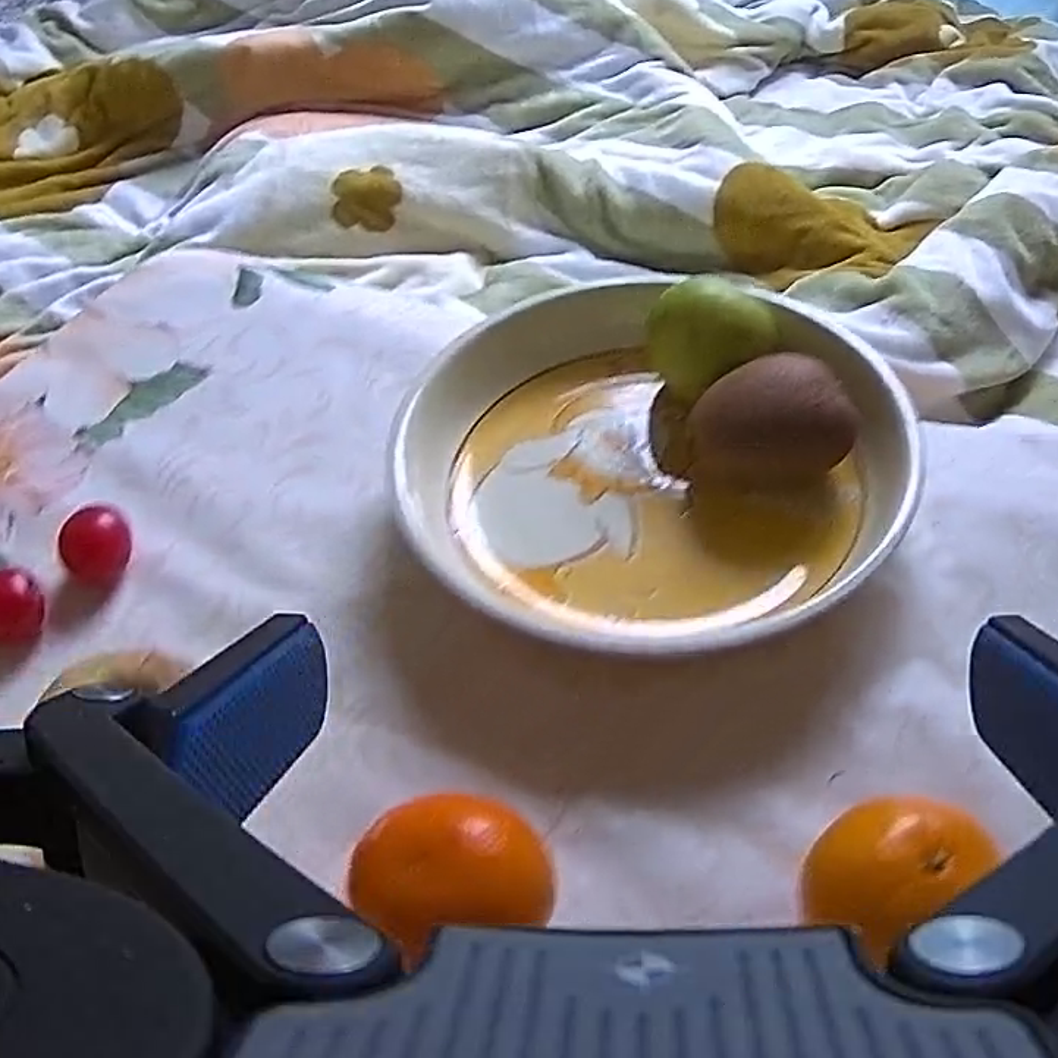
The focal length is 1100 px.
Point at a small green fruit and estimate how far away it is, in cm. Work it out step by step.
Location: (710, 325)
Endpoints: (652, 363), (757, 296)
Span in pixels = √((757 − 652)² + (363 − 296)²) = 125 px
Real span ≈ 4.9 cm
Distance = focal length × real span / span in pixels = 1100 × 4.9 / 125 = 43.1 cm
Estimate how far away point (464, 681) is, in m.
0.35
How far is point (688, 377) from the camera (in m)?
0.42
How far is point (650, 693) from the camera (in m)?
0.35
